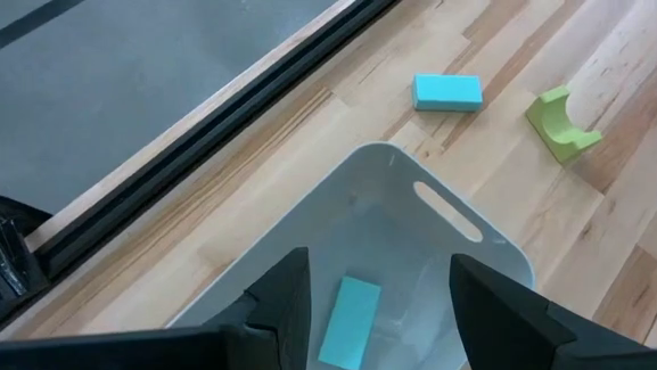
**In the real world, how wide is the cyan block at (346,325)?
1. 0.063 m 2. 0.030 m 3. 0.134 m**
2

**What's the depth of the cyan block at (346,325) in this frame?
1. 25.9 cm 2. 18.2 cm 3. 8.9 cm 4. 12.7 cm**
1

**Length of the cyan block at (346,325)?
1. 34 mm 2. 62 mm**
2

